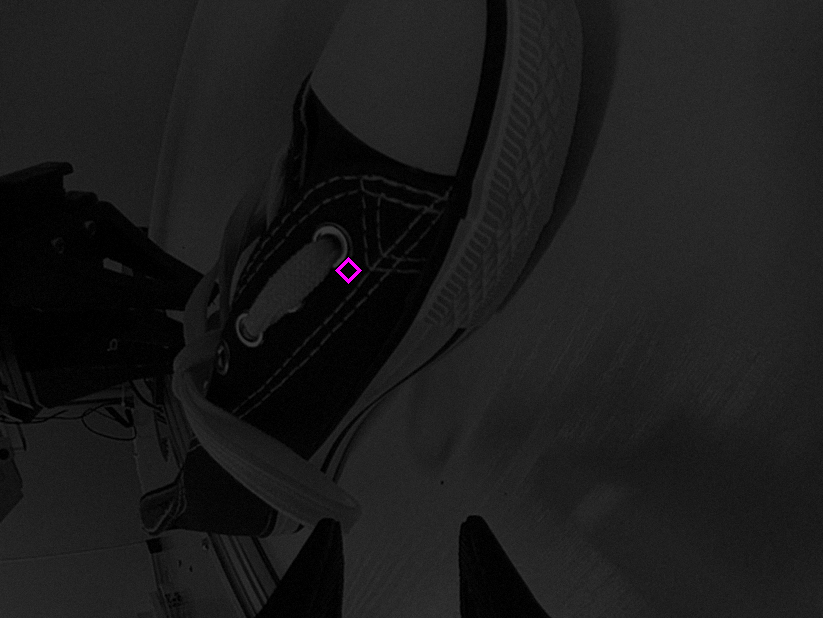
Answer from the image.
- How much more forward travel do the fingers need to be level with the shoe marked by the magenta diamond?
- 2.3 cm
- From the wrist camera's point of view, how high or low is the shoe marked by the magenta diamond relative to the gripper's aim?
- 5.5 cm up
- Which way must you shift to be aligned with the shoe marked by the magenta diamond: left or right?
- left
